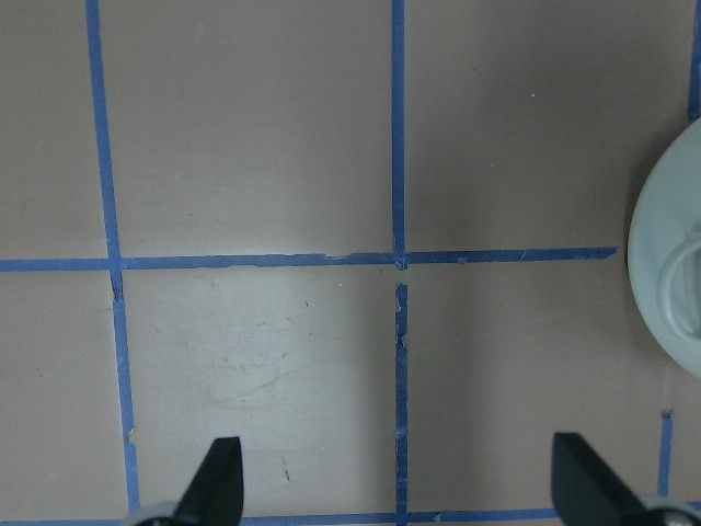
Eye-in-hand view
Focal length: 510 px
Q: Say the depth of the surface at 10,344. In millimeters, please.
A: approx. 429 mm
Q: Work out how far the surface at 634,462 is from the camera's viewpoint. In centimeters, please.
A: approx. 45.6 cm
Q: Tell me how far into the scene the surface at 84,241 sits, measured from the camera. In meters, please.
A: approx. 0.418 m
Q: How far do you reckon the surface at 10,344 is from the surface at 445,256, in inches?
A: approx. 14.8 in
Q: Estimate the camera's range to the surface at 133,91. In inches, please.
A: approx. 15.8 in
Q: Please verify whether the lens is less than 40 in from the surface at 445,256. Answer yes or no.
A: yes
